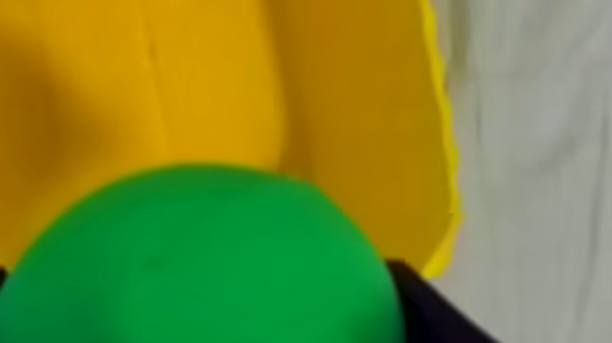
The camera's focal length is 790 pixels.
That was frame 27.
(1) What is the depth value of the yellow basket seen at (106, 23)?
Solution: 336 mm
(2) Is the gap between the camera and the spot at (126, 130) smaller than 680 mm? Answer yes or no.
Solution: yes
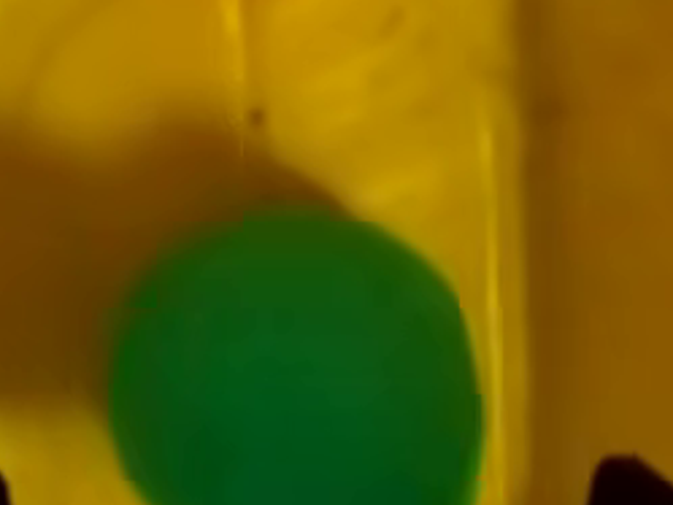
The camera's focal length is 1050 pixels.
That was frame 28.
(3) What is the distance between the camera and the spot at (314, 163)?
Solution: 212 mm
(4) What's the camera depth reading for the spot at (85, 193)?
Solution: 202 mm
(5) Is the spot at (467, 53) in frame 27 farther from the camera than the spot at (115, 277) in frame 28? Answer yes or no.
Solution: yes
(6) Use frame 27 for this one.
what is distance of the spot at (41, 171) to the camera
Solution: 332 mm
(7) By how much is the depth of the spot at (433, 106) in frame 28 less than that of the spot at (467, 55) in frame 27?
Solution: 151 mm
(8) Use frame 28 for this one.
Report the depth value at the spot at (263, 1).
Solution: 201 mm
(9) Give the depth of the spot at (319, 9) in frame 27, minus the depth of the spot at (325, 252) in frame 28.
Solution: 127 mm
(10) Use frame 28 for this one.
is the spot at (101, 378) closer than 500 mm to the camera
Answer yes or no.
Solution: yes
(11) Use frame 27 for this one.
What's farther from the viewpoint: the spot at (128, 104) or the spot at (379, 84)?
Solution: the spot at (128, 104)
